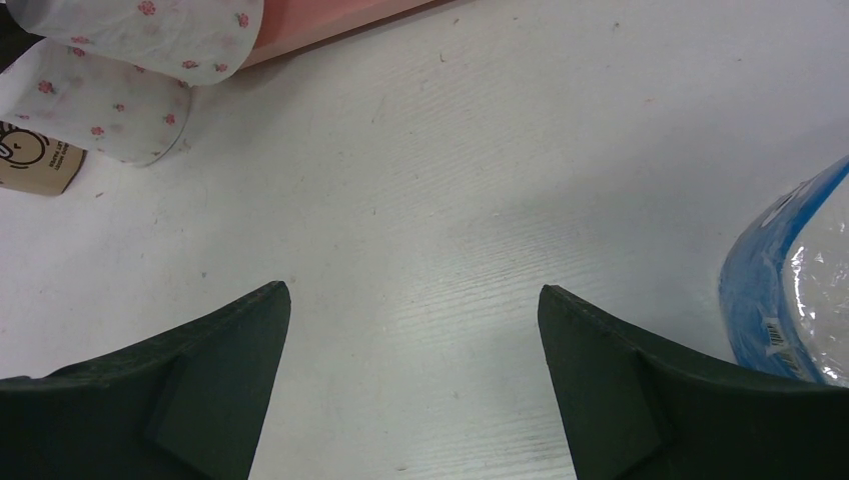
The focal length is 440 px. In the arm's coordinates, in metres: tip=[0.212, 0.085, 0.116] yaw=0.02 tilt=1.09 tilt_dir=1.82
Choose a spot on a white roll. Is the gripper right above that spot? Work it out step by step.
White roll: pixel (186, 39)
Spot straight below the gripper: (496, 302)
Offset right in the image: about -0.193 m
Offset up in the image: about 0.179 m
Image right, in the arm's axes = (cos(yaw), sin(yaw)) = (cos(0.02), sin(0.02)) = (1.000, 0.020)
Image up, in the arm's axes = (-sin(yaw), cos(yaw)) = (-0.020, 1.000)
Move = offset right * image right + offset up * image up = -0.193 * (1.000, 0.020) + 0.179 * (-0.020, 1.000) = (-0.197, 0.175) m
Target = tip + move = (0.212, 0.085) + (-0.197, 0.175) = (0.015, 0.260) m
Length of the move = sqrt((-0.197)^2 + 0.175^2) = 0.264 m
Lined up (within 0.02 m)? 0.264 >= 0.02, so no
